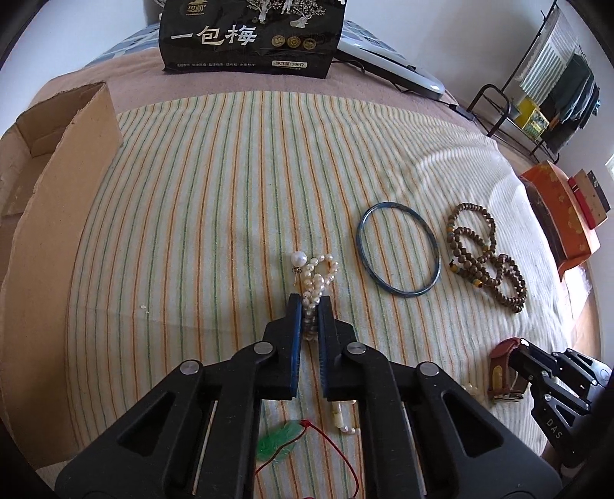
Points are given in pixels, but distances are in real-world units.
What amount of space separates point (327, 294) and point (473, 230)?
0.531ft

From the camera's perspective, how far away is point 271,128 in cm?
18.3

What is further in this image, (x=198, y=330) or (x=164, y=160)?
(x=164, y=160)

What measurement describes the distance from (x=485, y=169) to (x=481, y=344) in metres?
0.245

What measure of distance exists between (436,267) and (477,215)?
0.339 feet

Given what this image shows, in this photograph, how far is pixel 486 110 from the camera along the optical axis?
143.5 cm

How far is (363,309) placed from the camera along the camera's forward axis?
12.9 centimetres

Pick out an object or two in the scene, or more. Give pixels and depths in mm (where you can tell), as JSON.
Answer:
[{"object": "cardboard box", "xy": [50, 161]}, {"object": "red cord", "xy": [282, 441]}, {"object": "pearl necklace", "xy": [316, 276]}, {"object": "black printed bag", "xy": [250, 37]}, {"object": "striped cover", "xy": [215, 200], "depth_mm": 140}, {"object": "blue bangle", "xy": [397, 253]}]

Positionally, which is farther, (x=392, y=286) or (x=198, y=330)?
(x=392, y=286)

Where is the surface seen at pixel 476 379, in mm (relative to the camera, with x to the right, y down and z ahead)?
(125, 102, 120)

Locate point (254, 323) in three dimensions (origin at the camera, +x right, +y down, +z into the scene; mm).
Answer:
(-27, 41, 113)

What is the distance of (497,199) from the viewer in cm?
23.0

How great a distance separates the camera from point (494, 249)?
171 millimetres

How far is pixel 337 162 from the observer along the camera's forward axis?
17.9 centimetres

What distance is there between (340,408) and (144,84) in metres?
0.381

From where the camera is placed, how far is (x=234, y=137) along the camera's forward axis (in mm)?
170

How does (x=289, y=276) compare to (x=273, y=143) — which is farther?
(x=273, y=143)

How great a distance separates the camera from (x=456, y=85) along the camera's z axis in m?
1.352
